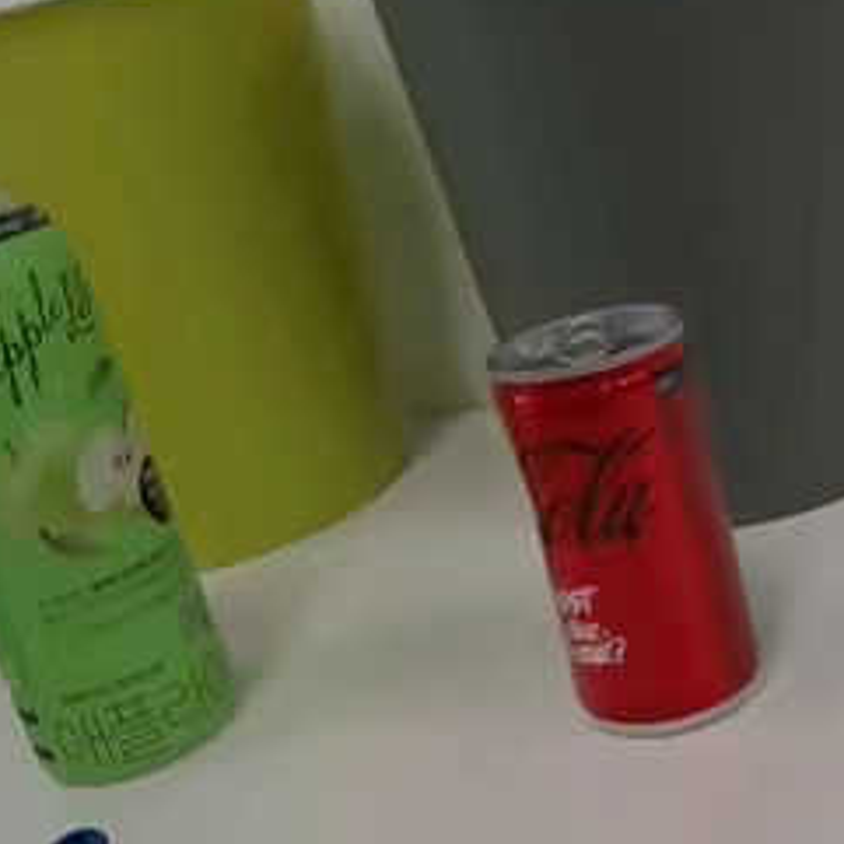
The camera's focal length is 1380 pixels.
How far off is the dark gray tapered bin @ x=716, y=71 from whoever took this picture? Tell me briefly.
Answer: Roughly 0.424 m.
Not the length, the width: how wide is the red can @ x=642, y=562? Tell me briefly.
Answer: Roughly 0.047 m.
Can you estimate how long the red can @ x=642, y=562 is? Tell me briefly.
Answer: 0.113 m.
Depth estimate for the red can @ x=642, y=562, please. Tell me briefly.
Answer: About 0.348 m.
